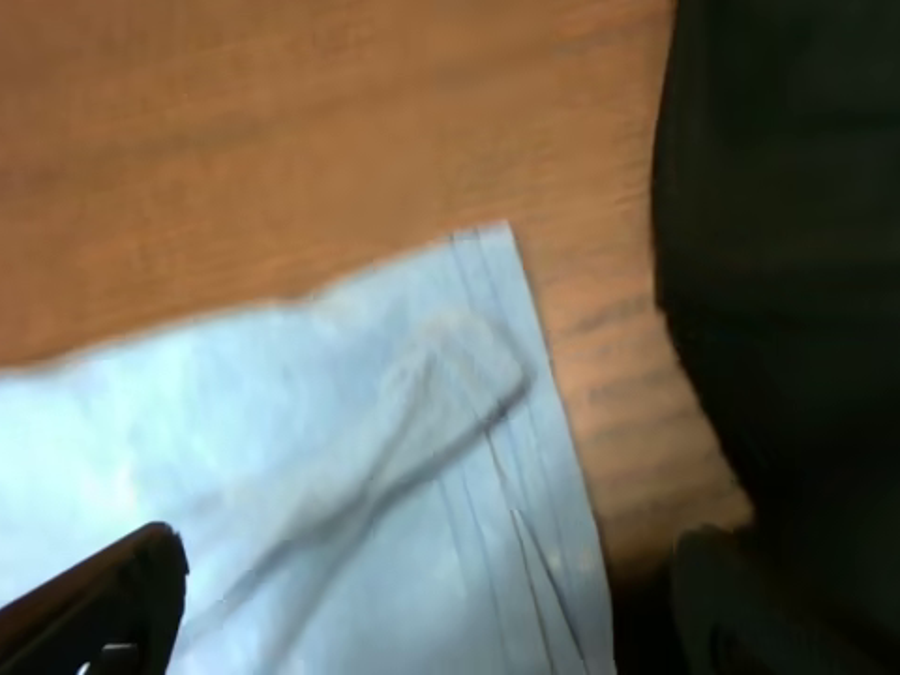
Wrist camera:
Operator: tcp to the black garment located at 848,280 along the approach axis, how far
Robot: 59 millimeters ahead.
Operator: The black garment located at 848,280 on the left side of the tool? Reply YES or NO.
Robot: NO
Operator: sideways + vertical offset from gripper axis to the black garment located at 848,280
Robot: Shift 96 millimeters to the right and 25 millimeters up.
